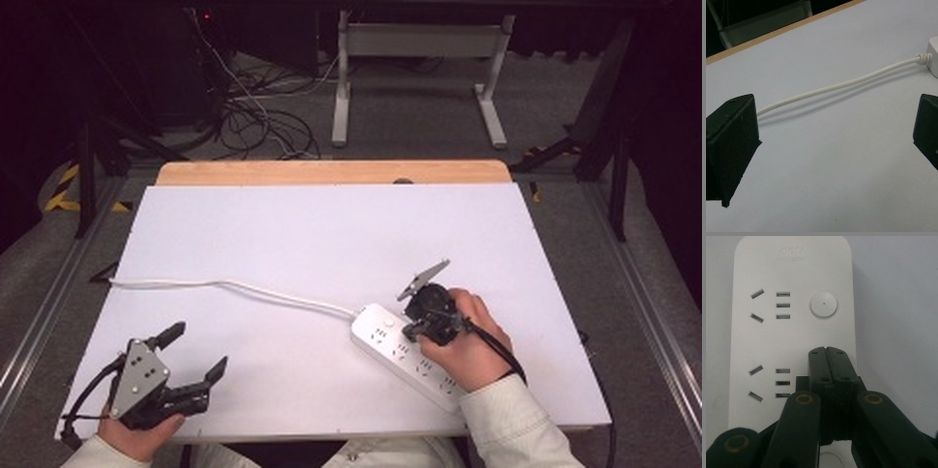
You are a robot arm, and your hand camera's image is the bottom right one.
narrower than 28mm, the round button at column 823, row 305? (Y/N)
Answer: Y.
what is distance of the round button at column 823, row 305 to the camera
Answer: 114mm.
